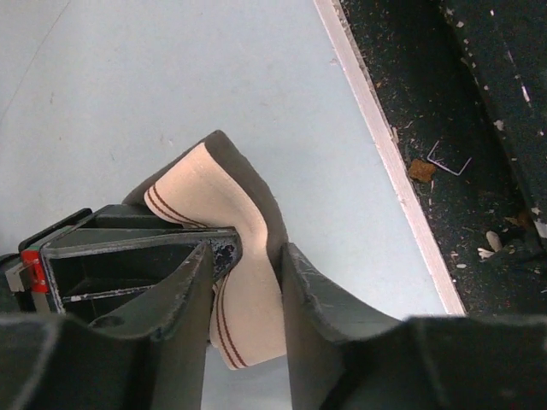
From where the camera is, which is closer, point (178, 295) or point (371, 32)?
point (178, 295)

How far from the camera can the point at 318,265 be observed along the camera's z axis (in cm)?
15.7

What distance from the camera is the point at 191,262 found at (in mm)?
117

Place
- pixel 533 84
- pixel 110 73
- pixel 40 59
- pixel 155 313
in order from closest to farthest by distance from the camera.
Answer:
pixel 155 313
pixel 533 84
pixel 110 73
pixel 40 59

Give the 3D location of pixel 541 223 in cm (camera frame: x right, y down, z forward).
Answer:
(7.7, 0.5, 11.0)

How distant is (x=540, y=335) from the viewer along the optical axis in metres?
0.04

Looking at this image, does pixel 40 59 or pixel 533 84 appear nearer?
pixel 533 84

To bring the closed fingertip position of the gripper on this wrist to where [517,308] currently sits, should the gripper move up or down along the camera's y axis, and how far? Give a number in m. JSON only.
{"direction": "down", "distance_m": 0.018}

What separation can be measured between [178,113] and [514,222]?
0.15 metres

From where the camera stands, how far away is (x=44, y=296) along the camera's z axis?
5.89 inches

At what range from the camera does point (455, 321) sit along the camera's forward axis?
35mm

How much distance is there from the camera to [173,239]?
146 millimetres

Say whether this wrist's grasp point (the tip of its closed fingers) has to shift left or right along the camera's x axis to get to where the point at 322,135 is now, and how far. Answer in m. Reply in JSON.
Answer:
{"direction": "right", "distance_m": 0.029}

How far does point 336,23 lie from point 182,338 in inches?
4.76

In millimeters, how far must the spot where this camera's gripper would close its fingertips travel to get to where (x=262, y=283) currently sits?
14

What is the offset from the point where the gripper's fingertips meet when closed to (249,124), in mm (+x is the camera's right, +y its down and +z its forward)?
(-1, -54, 9)

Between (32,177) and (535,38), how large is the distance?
312 mm

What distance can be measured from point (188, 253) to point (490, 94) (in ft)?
0.38

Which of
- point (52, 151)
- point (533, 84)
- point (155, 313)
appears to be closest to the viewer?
point (155, 313)

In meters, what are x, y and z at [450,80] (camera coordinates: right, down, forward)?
(0.061, -0.043, 0.129)

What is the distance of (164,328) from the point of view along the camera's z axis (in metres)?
0.07

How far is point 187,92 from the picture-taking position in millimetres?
171

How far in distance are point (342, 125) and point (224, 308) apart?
0.281ft

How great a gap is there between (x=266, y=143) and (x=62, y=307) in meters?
0.11

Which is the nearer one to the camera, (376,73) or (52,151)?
(376,73)

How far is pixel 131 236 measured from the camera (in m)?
0.15

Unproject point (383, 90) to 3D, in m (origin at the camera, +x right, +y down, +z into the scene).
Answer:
(0.041, -0.043, 0.141)
